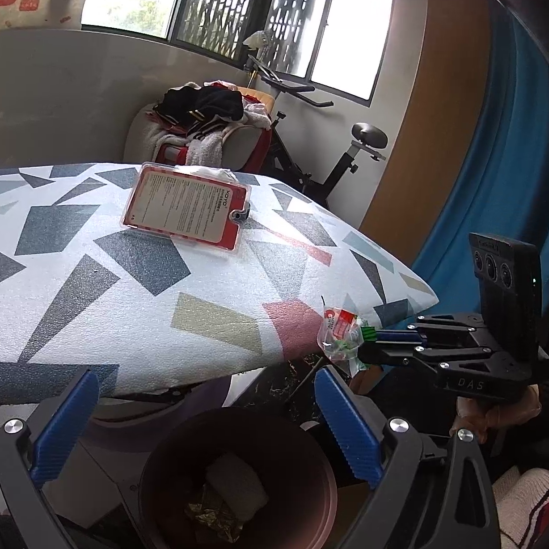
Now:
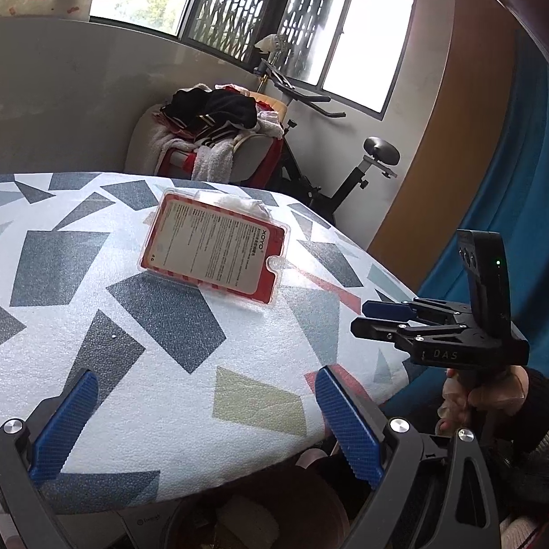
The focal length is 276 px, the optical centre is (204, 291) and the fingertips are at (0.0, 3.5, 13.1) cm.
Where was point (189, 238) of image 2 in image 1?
[163, 200]
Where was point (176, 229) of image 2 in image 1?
[152, 194]
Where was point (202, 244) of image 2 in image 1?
[174, 204]
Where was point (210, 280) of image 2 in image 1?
[180, 232]
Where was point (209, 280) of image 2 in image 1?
[179, 233]
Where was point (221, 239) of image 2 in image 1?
[190, 199]
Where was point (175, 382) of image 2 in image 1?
[141, 301]
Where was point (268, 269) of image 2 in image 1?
[231, 222]
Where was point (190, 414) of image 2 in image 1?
[150, 323]
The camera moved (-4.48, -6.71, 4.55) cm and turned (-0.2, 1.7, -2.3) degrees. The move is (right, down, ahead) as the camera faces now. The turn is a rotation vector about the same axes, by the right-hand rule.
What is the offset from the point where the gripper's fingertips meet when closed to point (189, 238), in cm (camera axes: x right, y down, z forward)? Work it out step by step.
Same point in image 1: (163, 200)
Lens distortion: too large to triangulate
Depth by eye ≈ 31.2 cm
Right of the camera = (x - centre x) · depth / focal length = (189 - 204) · 31.2 / 276 = -1.7 cm
Down from the camera = (y - centre y) · depth / focal length = (238 - 291) · 31.2 / 276 = -6.0 cm
Offset = (right, down, depth) - fingertips = (-1.7, -6.0, 31.2) - (0.0, 3.5, 13.1) = (-1.7, -9.5, 18.1) cm
If I closed now, would that point be between the fingertips? no
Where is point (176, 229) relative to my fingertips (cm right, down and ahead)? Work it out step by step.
Same point in image 1: (152, 194)
Lens distortion: too large to triangulate
Depth by eye ≈ 31.3 cm
Right of the camera = (x - centre x) · depth / focal length = (176 - 204) · 31.3 / 276 = -3.2 cm
Down from the camera = (y - centre y) · depth / focal length = (229 - 291) · 31.3 / 276 = -7.0 cm
Offset = (right, down, depth) - fingertips = (-3.2, -7.0, 31.3) - (0.0, 3.5, 13.1) = (-3.2, -10.5, 18.2) cm
If I closed now, would that point be between the fingertips? no
